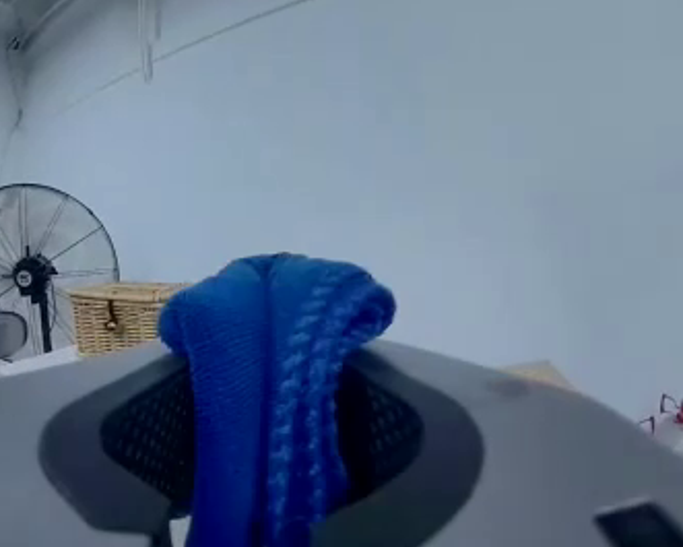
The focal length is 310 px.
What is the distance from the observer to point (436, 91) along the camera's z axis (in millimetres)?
970

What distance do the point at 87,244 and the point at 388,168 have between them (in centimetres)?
129.6

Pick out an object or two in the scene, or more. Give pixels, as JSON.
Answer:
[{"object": "bunched blue cloth", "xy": [279, 327]}]

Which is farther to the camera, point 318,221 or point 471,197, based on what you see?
point 318,221

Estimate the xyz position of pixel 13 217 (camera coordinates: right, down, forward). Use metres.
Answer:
(-1.425, -0.147, 0.909)

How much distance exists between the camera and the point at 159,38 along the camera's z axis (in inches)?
46.91

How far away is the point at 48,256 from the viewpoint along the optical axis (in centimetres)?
103.7

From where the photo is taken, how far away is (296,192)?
1124 mm

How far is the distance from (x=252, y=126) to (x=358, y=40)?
0.552 m

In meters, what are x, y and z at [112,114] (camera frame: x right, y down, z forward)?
(-1.297, -0.858, 1.312)

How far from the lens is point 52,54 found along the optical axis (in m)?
1.409

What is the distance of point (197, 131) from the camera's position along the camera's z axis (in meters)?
1.193

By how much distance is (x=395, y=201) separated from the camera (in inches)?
41.34

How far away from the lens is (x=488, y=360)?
1051mm

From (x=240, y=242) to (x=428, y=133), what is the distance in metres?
0.810

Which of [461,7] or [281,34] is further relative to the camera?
[281,34]

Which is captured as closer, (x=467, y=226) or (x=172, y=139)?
(x=467, y=226)

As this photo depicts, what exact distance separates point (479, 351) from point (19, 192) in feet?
6.241
